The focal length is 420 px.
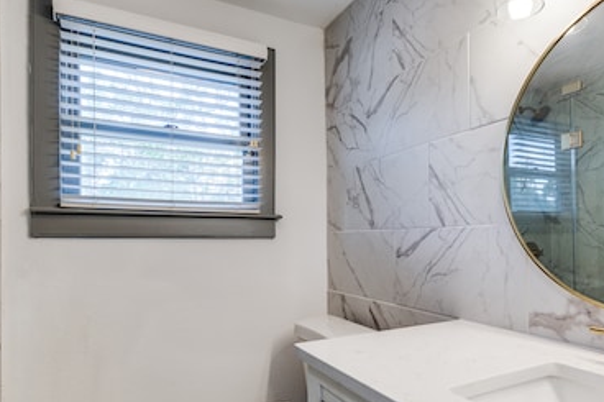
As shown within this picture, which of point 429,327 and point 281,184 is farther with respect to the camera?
point 281,184

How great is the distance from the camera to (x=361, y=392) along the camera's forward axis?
73 centimetres

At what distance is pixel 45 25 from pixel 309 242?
1.34 m

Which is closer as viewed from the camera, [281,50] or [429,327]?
[429,327]

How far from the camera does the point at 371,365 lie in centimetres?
82

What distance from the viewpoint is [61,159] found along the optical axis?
68.9 inches

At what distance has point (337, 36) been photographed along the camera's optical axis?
2.16m

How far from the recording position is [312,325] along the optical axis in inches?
72.2

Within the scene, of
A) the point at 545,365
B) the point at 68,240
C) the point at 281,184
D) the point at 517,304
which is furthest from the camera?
the point at 281,184

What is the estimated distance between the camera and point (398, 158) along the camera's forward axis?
163cm

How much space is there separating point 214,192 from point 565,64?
56.7 inches

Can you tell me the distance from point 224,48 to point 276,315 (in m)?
1.24

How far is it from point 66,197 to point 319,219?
106 cm

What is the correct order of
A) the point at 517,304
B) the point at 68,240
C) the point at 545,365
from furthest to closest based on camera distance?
the point at 68,240 > the point at 517,304 > the point at 545,365

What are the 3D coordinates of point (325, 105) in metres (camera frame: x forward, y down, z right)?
(2.23, -0.48, 0.15)

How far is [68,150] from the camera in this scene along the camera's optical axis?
1.76 m

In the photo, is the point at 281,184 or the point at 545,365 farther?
the point at 281,184

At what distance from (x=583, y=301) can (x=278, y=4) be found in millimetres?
1808

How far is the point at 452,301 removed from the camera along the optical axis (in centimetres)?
132

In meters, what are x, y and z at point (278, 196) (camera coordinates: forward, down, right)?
(2.08, -0.01, -0.09)

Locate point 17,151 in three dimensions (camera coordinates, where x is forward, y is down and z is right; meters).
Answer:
(1.72, -0.16, -1.02)

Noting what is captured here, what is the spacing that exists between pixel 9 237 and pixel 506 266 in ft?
5.67

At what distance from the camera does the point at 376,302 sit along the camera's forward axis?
1.72m
